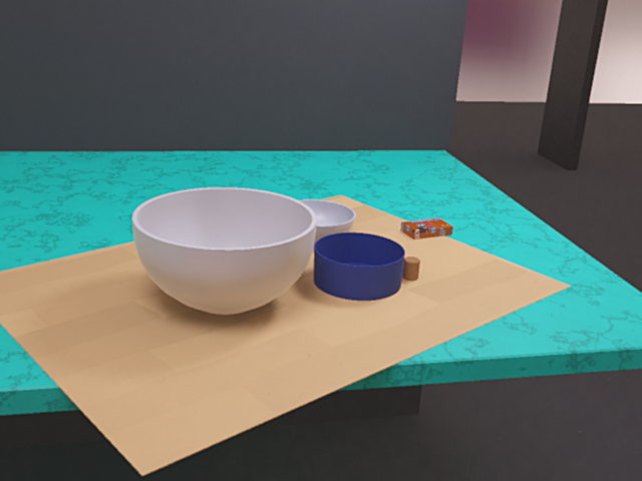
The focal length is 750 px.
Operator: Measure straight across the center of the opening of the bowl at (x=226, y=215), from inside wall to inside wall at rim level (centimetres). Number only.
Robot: 19.2
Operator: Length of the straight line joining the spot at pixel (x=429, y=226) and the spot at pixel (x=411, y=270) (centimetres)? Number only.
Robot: 17.0
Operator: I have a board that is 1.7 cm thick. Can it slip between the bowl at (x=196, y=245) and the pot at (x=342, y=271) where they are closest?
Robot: Yep
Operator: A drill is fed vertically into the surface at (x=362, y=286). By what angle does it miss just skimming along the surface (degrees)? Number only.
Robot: 1
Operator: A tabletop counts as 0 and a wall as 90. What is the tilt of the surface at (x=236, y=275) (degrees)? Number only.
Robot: 82
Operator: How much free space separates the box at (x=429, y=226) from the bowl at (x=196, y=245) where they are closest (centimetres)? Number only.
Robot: 24.1
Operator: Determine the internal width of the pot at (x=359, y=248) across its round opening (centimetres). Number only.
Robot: 10.9
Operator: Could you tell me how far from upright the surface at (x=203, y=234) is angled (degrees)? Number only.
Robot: 27
